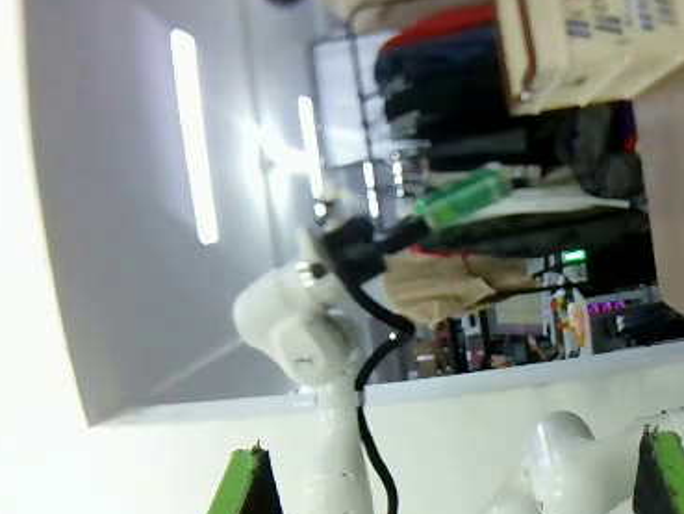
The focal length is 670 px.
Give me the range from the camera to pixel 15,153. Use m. 1.955 metres, roughly.
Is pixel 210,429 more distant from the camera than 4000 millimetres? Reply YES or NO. NO
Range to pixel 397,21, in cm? Maybe 234.9 centimetres.
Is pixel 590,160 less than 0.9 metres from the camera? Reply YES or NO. NO
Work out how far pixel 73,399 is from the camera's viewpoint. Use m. 1.925 metres from the camera.
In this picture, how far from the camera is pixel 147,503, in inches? The camera is 73.2 inches from pixel 147,503.
